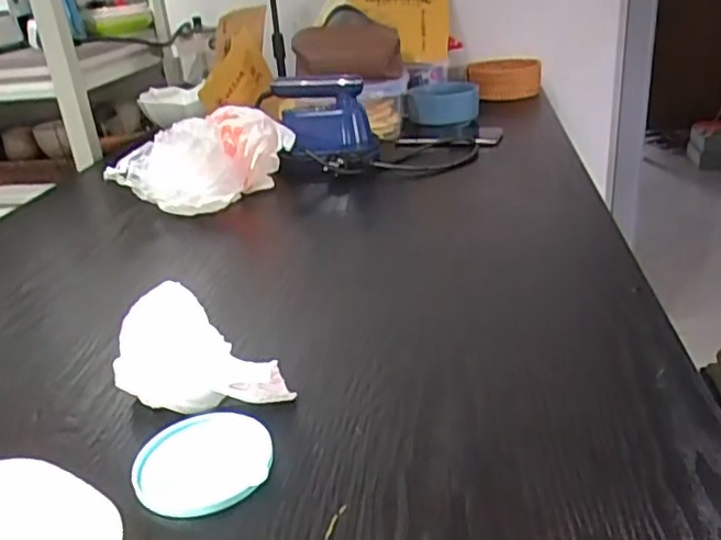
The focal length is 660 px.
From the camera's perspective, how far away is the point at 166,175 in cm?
75.2

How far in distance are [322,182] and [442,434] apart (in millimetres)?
531

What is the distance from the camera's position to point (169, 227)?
2.633 ft

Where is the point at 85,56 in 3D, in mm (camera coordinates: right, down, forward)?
(-514, -399, 1223)

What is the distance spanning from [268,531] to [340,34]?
88.3 centimetres

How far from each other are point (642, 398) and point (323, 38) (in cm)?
84.7

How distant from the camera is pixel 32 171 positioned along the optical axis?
1258 mm

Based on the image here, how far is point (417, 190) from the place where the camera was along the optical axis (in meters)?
0.83

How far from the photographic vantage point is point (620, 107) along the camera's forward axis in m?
1.64

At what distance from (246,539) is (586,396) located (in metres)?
0.23

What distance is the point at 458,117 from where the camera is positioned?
3.547ft

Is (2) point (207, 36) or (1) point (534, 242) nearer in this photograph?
(1) point (534, 242)

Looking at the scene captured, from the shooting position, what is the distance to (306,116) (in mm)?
964

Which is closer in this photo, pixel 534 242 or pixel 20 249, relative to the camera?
pixel 534 242

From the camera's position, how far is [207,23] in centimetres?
136.4

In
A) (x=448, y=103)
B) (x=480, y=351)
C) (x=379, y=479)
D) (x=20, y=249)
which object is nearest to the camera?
(x=379, y=479)

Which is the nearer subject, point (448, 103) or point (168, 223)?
point (168, 223)

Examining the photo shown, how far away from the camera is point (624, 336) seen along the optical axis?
1.608 ft

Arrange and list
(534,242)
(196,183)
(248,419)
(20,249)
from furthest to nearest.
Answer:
(20,249) → (196,183) → (534,242) → (248,419)

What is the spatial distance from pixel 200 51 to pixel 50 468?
110.9cm

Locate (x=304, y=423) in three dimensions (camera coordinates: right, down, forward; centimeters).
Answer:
(-3.7, 10.2, 43.4)

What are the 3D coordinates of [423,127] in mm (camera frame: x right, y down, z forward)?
(102, -231, 1062)

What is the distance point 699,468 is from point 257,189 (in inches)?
25.17
